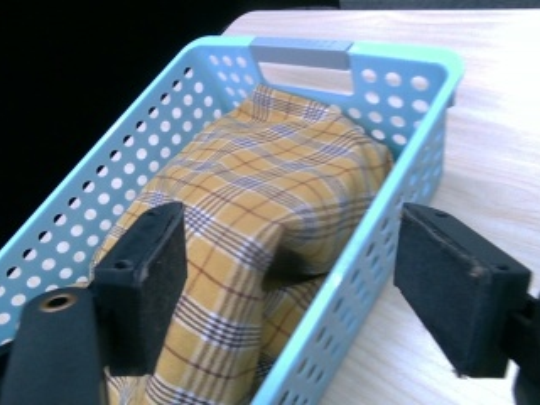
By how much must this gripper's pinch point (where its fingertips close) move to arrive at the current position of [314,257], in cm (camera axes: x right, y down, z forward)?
(1.5, 1.8, 5.4)

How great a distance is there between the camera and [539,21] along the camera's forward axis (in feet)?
0.929

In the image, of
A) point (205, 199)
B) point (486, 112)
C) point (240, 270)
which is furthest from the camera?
point (486, 112)

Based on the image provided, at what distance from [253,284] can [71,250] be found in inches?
7.47

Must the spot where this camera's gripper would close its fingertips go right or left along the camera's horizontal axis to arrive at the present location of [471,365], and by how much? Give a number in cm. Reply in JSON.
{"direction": "right", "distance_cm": 3.5}

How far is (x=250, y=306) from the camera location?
0.140m

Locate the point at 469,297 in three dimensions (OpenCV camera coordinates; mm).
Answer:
(38, 18, 71)

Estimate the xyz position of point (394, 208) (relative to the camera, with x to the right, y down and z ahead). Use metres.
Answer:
(0.060, 0.003, 0.179)

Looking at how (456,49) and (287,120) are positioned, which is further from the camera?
(456,49)

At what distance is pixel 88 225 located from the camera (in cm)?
27.0

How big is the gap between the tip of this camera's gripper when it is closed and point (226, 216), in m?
0.046

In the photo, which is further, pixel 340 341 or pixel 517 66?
pixel 517 66

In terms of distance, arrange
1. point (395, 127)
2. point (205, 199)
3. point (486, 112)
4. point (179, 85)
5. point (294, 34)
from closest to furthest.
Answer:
point (205, 199)
point (395, 127)
point (486, 112)
point (179, 85)
point (294, 34)

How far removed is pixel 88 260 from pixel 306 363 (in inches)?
7.70

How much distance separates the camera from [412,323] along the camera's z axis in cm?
20.0

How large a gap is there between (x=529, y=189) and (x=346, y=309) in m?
0.133

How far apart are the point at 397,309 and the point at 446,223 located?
13.6 centimetres

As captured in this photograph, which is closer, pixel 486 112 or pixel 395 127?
pixel 395 127

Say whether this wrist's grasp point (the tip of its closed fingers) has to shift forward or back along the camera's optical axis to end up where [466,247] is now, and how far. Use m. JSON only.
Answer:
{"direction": "back", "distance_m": 0.037}

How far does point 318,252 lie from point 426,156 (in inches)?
3.14

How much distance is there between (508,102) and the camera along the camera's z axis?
9.97 inches

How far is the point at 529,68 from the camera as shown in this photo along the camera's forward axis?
263 mm

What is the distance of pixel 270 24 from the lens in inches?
16.70

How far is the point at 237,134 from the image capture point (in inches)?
9.46

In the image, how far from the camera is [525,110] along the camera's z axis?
0.246m

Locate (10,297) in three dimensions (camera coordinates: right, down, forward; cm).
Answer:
(-17.7, 6.5, 24.3)

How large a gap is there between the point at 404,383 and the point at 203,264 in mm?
123
